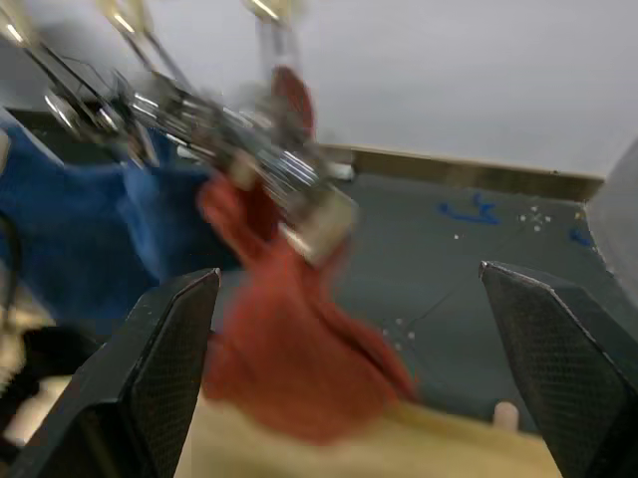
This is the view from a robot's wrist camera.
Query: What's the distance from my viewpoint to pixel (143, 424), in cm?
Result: Roughly 6.1 centimeters from the viewpoint.
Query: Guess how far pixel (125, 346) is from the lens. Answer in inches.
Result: Close to 2.6 inches.
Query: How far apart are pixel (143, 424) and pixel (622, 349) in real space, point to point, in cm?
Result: ~7.8 centimeters
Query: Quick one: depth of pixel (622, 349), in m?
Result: Depth: 0.062 meters.
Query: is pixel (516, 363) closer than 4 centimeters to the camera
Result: no
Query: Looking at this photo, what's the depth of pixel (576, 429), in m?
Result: Roughly 0.069 meters.
